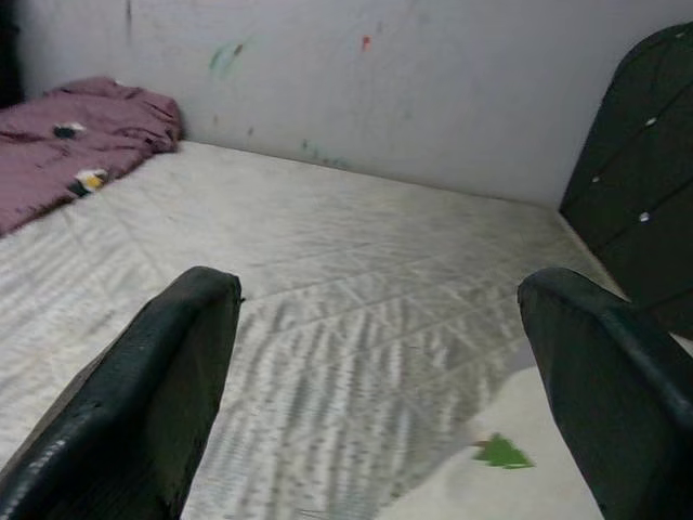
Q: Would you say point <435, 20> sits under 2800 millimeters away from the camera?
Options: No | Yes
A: Yes
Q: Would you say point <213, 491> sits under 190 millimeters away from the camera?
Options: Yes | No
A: No
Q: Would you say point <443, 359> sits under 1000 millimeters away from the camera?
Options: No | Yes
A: Yes
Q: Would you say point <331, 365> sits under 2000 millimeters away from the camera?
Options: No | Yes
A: Yes
